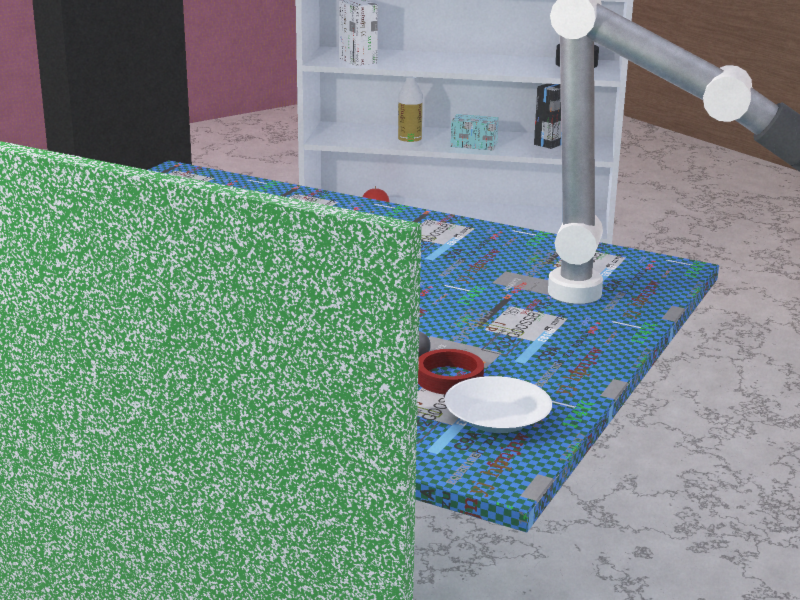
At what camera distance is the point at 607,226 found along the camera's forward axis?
11.540 feet

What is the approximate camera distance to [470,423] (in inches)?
65.35

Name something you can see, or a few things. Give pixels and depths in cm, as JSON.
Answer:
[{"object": "plate", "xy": [498, 403], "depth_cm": 173.7}]

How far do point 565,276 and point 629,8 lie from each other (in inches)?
55.71

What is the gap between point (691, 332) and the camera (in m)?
3.510

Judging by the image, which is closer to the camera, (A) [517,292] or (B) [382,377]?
(B) [382,377]

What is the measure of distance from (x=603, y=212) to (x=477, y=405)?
205.6 centimetres

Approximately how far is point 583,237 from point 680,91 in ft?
11.074

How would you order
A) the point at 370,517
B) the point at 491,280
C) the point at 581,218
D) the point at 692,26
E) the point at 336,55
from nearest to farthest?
1. the point at 370,517
2. the point at 581,218
3. the point at 491,280
4. the point at 336,55
5. the point at 692,26

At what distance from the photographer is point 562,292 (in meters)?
2.044

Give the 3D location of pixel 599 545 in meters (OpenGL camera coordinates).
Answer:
(0.402, -0.494, -2.589)

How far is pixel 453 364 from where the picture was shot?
1842 millimetres

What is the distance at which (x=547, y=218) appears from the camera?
11.940ft

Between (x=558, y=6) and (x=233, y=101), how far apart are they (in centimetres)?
362.7

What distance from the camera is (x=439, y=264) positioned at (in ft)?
7.196

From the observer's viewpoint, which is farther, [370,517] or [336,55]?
[336,55]

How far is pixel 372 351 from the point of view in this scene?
1091 mm

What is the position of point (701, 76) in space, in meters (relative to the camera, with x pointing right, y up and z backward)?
(0.435, 0.322, -1.854)
